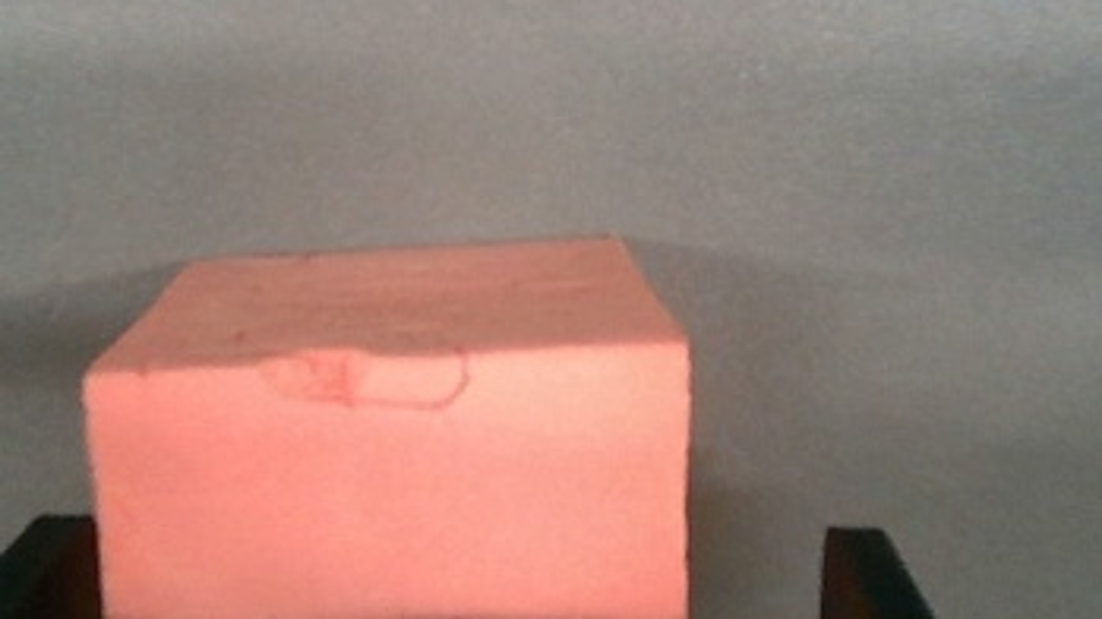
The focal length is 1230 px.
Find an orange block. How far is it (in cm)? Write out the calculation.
Position in the image: (393, 563)
Edge pixels: (103, 572), (690, 557)
Size in pixels = sqrt((690 - 103)**2 + (572 - 557)**2) = 587 px
Physical size ~ 5.8 cm
Distance = focal length * physical size / size in pixels = 1230 * 5.8 / 587 = 12.2 cm
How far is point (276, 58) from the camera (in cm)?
17.1
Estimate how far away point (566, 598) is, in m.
0.121
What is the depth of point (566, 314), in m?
0.133
